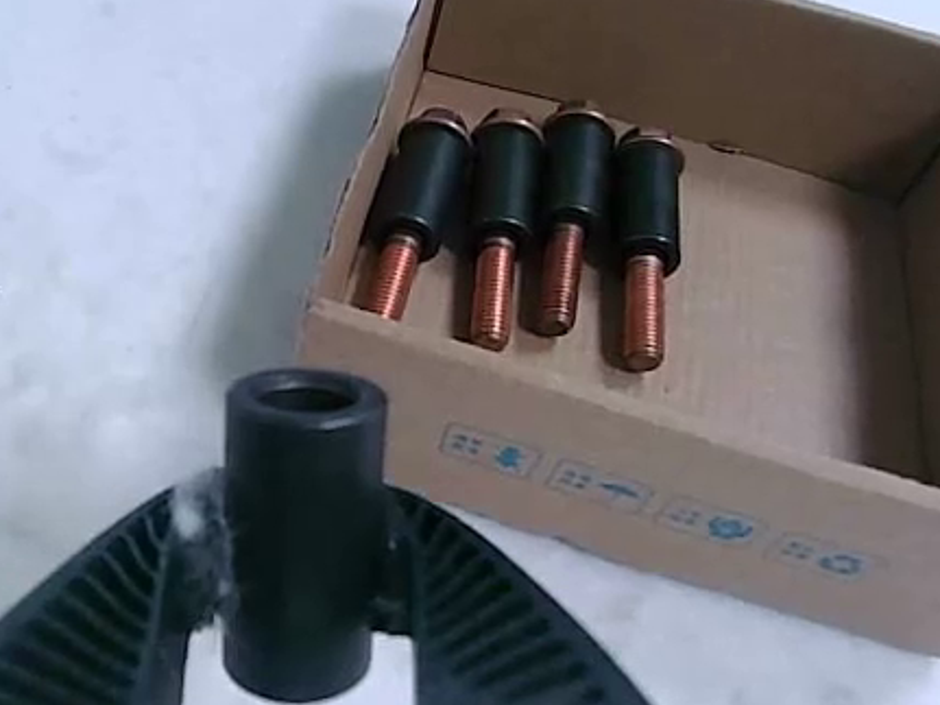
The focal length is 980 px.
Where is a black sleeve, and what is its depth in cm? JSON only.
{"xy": [306, 529], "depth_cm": 11.8}
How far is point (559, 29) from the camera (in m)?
0.261
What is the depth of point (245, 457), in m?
0.118
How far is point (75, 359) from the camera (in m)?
0.221
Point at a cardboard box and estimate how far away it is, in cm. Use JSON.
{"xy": [849, 542], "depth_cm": 17.6}
